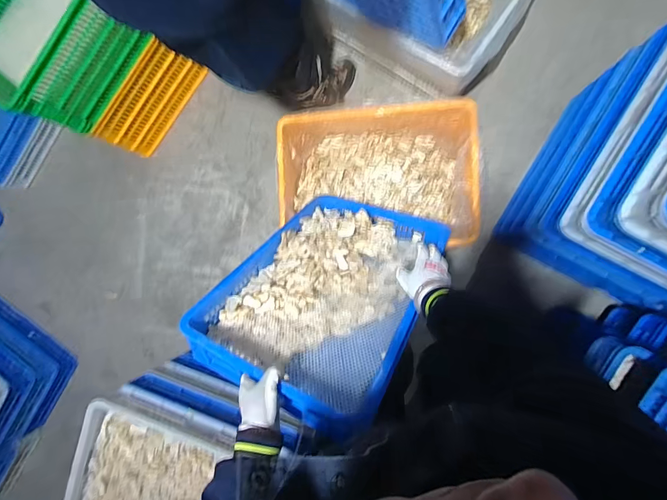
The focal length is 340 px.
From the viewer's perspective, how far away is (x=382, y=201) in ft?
3.467

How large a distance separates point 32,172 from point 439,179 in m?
1.856

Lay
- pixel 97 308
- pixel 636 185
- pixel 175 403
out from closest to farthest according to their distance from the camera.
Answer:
pixel 636 185 < pixel 175 403 < pixel 97 308

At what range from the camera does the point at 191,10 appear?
62.8 cm

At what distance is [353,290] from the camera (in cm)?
84.0

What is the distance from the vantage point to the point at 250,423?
0.511m

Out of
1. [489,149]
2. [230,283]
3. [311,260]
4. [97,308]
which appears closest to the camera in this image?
[230,283]

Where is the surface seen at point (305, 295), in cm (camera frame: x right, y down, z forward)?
(-6.5, 10.8, 80.0)

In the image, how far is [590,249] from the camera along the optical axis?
2.536ft

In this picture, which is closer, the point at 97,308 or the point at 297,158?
the point at 297,158

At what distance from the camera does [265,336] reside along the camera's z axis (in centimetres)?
72.6

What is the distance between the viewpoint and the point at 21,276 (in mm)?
1611

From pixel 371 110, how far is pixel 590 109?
0.614 meters

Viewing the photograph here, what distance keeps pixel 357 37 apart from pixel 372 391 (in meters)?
1.174

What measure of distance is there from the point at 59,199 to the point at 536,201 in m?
2.011

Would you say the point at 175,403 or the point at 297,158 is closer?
the point at 175,403

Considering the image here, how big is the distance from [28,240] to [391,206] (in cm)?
176.5

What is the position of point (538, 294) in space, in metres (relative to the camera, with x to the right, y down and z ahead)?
(0.815, 0.177, 1.342)

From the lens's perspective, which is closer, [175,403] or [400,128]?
[175,403]

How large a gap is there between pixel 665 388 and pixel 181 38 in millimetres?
1169

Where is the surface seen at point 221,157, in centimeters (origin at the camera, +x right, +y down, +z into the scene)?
(-48.6, -40.4, 147.0)

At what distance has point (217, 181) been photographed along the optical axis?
4.838 ft

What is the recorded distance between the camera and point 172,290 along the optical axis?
1573 mm
